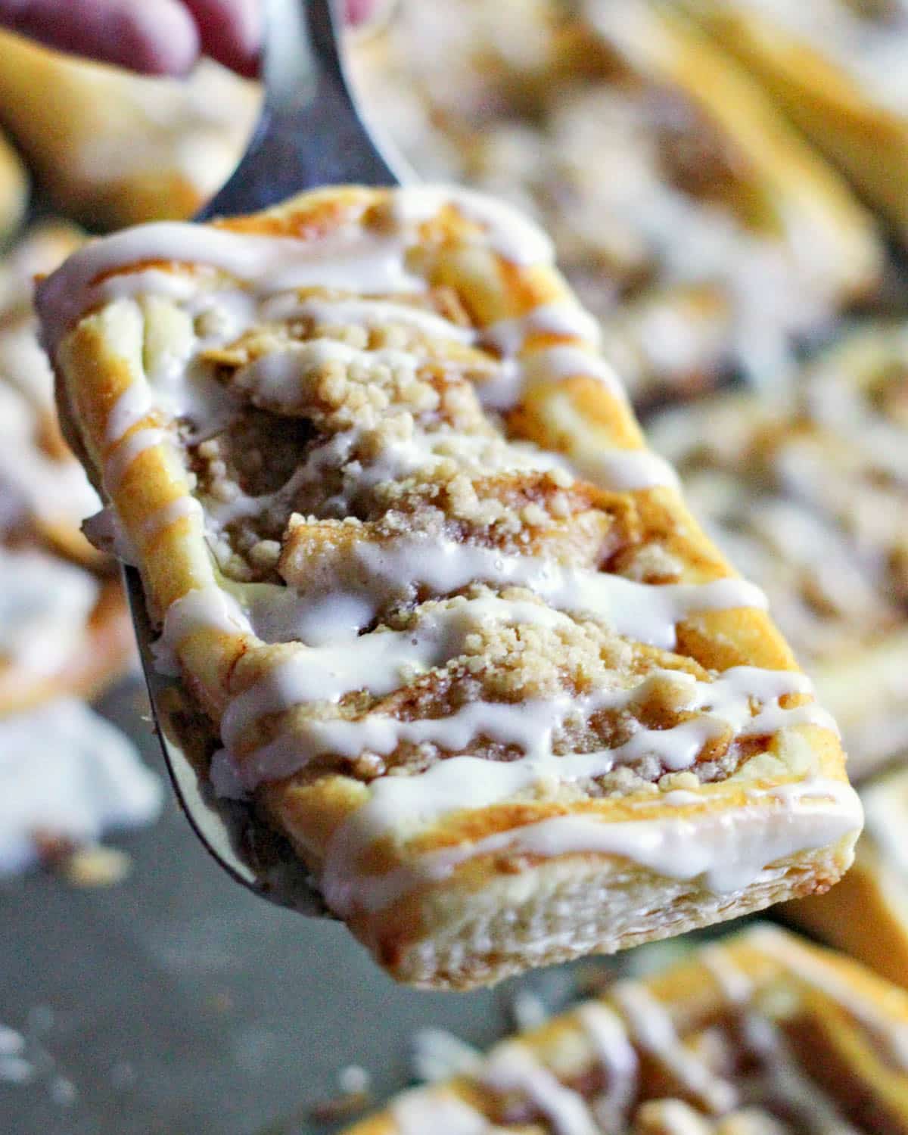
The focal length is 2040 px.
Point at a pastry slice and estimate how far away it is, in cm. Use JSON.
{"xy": [442, 583], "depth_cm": 21.6}
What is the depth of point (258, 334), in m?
0.24
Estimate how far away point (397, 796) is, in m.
0.20
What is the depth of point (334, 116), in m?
0.29
